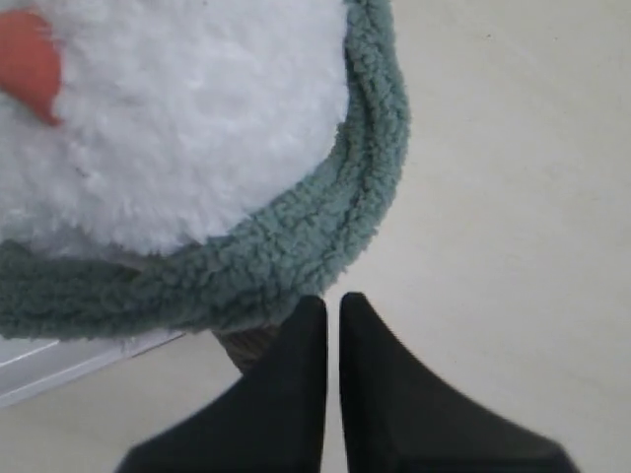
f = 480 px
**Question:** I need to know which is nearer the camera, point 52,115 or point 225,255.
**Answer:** point 52,115

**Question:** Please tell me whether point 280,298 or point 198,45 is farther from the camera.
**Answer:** point 280,298

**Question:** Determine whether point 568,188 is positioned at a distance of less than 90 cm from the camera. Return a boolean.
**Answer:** True

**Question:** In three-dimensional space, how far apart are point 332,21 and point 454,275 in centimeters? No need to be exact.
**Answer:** 28

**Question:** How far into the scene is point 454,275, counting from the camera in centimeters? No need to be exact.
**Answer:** 38

